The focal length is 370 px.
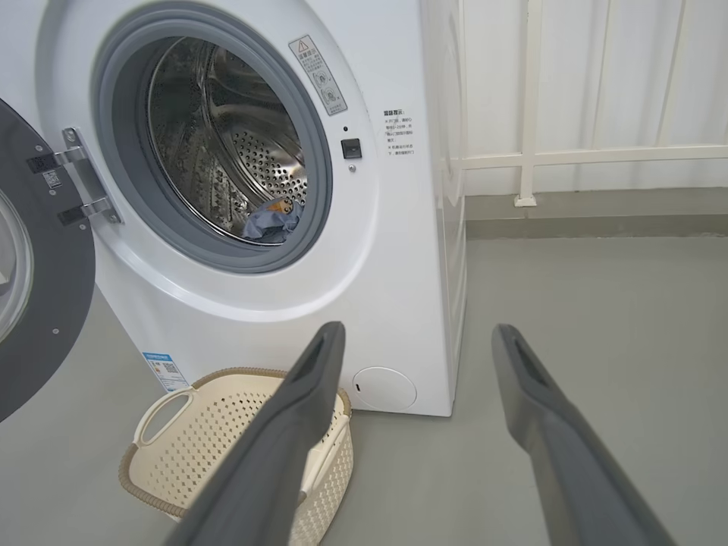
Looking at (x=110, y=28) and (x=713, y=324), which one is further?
(x=713, y=324)

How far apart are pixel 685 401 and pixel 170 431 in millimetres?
802

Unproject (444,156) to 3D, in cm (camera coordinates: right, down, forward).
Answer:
(10.3, -14.8, 46.1)

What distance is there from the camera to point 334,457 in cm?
46.6

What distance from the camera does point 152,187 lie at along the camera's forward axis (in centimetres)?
57.2

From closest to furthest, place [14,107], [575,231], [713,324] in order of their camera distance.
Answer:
[14,107] → [713,324] → [575,231]

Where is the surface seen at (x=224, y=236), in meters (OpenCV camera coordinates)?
(-0.224, -0.058, 0.627)

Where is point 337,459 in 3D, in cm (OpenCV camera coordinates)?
(-3.3, 23.8, 47.8)

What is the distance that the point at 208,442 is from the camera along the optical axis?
2.040ft

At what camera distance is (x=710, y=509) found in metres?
0.40

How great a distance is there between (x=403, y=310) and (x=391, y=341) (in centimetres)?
6.1

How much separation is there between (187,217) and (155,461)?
35.7cm

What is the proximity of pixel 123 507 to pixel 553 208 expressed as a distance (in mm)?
1250

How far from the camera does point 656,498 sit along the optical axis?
42.5 cm

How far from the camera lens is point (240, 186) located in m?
0.83

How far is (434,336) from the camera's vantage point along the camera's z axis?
50.9 centimetres

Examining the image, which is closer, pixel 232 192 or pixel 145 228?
pixel 145 228

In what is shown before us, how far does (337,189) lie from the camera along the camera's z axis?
46.0 cm

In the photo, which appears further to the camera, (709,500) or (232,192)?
(232,192)

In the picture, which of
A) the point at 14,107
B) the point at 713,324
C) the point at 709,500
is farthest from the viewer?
the point at 713,324

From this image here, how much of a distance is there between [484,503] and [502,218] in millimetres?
848

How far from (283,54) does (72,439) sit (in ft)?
2.59

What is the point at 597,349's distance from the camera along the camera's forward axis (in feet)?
2.21
